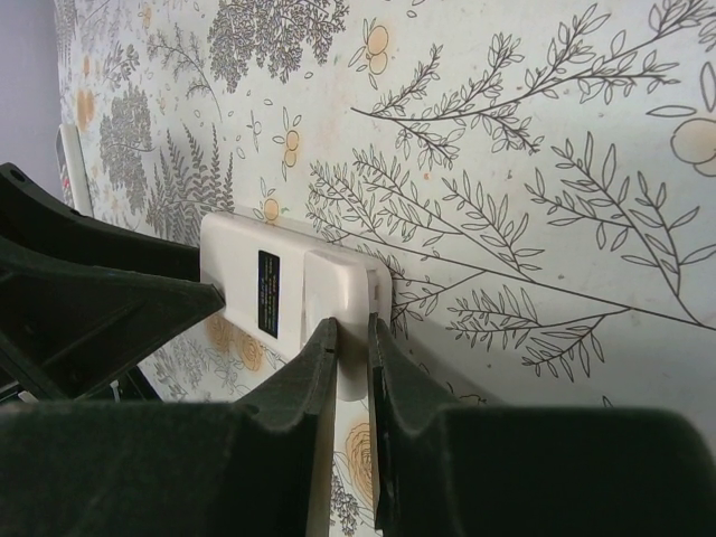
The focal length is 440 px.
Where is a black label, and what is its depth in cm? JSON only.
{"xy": [270, 263], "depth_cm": 18.9}
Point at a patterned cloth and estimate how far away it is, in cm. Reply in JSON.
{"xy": [520, 161], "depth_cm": 12.1}
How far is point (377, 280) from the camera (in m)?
0.153
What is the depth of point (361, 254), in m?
0.162
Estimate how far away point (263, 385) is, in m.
0.090
